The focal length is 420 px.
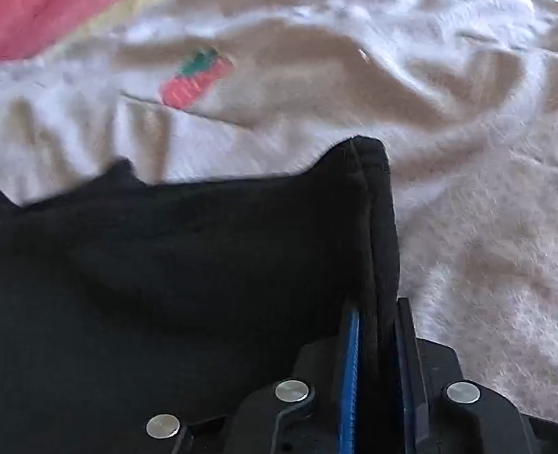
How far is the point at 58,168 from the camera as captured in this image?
0.873 ft

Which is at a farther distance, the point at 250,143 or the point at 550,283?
the point at 250,143

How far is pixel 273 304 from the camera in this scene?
130 mm

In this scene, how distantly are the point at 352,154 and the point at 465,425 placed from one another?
10.1 cm

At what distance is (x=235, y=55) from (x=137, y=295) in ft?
0.62

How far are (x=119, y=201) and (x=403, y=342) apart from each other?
15.0 centimetres

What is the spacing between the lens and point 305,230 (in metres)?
0.14

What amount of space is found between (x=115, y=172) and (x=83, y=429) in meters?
0.14

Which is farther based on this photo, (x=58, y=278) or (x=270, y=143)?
(x=270, y=143)

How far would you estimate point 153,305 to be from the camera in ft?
0.48

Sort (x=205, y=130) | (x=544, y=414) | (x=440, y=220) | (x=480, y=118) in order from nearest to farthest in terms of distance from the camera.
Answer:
1. (x=544, y=414)
2. (x=440, y=220)
3. (x=480, y=118)
4. (x=205, y=130)

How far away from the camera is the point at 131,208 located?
0.604ft

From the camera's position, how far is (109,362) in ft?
0.46

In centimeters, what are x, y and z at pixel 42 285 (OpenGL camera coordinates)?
(-11.5, -2.8, -17.3)

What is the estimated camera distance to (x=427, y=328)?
5.07 inches

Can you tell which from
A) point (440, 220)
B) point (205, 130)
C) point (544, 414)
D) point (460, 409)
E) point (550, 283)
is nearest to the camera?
point (460, 409)

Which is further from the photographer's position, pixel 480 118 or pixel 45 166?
pixel 45 166

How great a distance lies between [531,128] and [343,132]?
3.52 inches

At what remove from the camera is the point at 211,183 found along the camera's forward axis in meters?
0.18

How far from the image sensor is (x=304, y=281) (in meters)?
0.13

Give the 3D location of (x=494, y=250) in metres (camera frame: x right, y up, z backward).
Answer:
(0.076, -0.009, -0.134)

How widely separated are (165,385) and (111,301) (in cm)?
4.5

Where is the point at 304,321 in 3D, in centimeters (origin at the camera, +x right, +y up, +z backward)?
(0.7, -2.8, -12.2)
